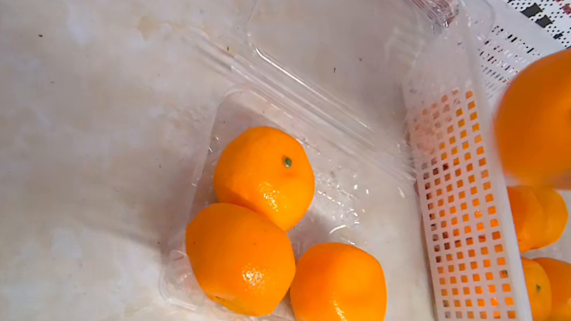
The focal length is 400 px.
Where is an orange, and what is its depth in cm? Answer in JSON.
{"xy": [240, 251], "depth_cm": 23.4}
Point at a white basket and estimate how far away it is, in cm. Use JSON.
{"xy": [467, 216], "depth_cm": 36.8}
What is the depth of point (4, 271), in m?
0.219
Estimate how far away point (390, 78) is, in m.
0.459
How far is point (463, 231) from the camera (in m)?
0.368
